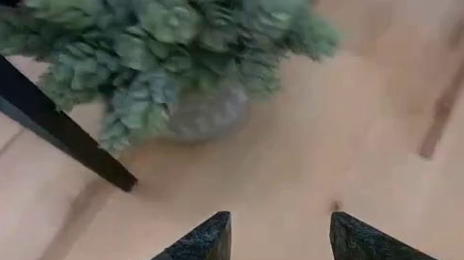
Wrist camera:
the fuzzy green plant at (139, 48) gripper-relative location - left 5 cm, then up 6 cm, then forward 2 cm
